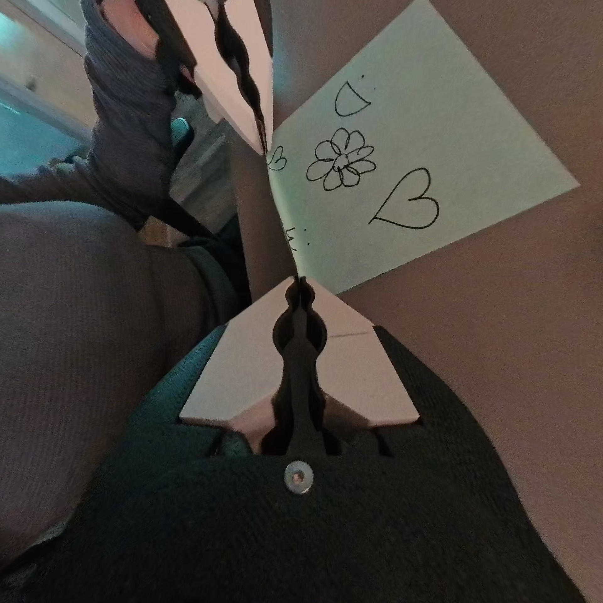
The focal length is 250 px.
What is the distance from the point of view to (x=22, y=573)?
0.182 meters

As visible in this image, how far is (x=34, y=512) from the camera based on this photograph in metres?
0.177

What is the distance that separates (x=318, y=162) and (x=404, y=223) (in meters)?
0.081

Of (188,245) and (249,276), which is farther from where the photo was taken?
(188,245)

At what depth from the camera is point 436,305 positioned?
4.59 inches

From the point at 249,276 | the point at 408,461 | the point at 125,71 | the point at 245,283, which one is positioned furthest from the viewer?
the point at 245,283

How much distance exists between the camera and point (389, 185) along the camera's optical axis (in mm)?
141

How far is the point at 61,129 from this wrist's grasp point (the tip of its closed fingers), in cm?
262.4

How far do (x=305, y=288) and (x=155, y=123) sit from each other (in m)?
0.304

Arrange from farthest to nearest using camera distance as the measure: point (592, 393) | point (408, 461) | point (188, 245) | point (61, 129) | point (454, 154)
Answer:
point (61, 129) > point (188, 245) > point (454, 154) > point (592, 393) > point (408, 461)

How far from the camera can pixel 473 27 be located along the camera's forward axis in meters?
0.131

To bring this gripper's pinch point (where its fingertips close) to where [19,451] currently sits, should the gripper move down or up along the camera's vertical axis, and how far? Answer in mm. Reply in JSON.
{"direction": "down", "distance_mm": 118}

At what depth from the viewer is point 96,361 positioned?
0.698 feet

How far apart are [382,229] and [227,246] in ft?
1.159

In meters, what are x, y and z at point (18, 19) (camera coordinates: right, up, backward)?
(-2.022, 2.015, -1.809)

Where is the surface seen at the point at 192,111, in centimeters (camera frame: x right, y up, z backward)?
(-97.6, 169.4, -226.2)

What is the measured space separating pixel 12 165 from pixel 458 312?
3008 mm

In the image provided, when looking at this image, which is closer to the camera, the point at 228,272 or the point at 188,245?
the point at 228,272

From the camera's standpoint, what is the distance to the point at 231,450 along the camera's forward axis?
58 millimetres

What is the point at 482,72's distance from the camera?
124 mm

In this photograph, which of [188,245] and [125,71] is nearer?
[125,71]

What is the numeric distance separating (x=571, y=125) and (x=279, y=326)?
14.1cm

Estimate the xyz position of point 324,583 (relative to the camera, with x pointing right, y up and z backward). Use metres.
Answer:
(0.004, -0.043, -0.038)

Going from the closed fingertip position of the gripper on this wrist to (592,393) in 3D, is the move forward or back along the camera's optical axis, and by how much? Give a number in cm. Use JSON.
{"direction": "back", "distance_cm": 6.9}

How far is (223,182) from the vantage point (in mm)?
1729

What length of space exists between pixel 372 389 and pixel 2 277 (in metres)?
0.303

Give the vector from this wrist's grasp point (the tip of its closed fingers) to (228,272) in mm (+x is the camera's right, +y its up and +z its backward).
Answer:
(-113, 32, -240)
